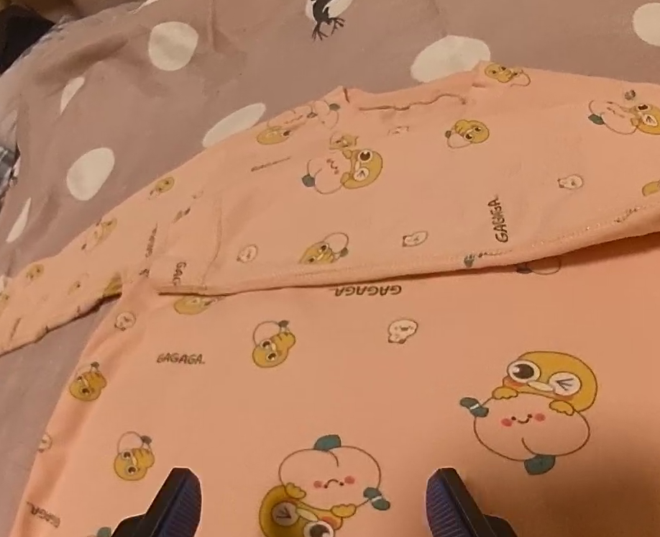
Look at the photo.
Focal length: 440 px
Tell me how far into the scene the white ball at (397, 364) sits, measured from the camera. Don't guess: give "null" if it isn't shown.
null
